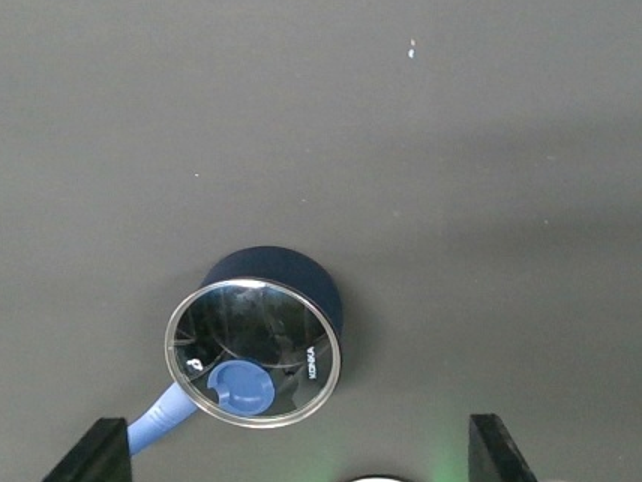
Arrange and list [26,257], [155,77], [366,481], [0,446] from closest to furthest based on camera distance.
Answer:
[155,77]
[26,257]
[366,481]
[0,446]

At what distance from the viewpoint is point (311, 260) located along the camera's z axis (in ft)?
1.99

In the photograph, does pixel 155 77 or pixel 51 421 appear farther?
pixel 51 421

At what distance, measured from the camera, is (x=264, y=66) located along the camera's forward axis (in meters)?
0.53

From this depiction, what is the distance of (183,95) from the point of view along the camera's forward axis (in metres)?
0.55

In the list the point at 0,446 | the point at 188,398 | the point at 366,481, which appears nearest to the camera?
the point at 188,398

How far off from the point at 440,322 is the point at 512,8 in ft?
1.04

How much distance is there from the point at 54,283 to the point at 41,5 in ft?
0.96

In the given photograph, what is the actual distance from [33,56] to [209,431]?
461mm

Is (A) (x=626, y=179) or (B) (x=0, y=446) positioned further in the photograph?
(B) (x=0, y=446)

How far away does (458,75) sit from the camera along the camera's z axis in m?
0.52

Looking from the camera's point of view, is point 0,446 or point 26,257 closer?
point 26,257

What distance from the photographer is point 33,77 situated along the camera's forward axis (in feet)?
1.84

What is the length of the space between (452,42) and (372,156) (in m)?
0.12

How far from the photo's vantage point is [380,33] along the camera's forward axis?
0.51 m

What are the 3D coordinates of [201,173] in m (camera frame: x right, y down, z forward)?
(-0.119, -0.067, 0.582)

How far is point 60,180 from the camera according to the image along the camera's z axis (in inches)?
23.76

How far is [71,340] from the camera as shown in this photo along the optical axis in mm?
684

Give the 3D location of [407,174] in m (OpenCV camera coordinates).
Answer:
(0.083, -0.064, 0.559)

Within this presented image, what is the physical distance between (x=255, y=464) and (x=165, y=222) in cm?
33.2

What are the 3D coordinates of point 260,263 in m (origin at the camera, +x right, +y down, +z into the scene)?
(-0.059, 0.022, 0.574)

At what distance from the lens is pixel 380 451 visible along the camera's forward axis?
70.1cm

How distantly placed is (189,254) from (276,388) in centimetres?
17.7
